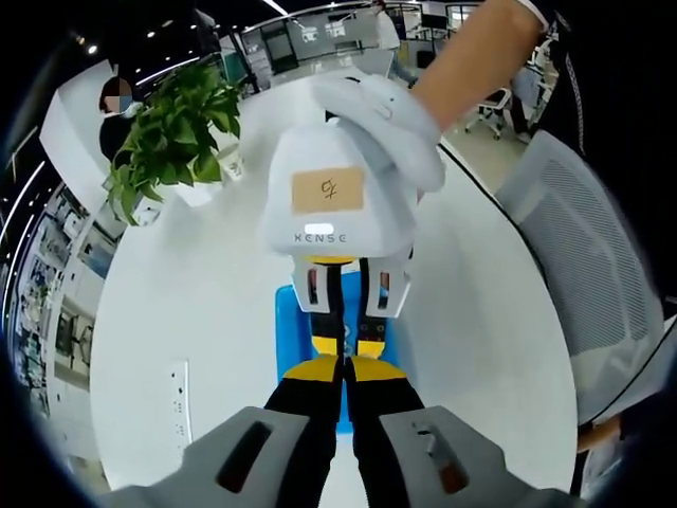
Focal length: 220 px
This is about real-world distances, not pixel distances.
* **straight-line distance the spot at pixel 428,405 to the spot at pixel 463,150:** 200.0 cm
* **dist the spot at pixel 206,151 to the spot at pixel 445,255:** 47.7 cm
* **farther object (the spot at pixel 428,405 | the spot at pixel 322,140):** The spot at pixel 428,405
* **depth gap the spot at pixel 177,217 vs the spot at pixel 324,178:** 42.7 cm
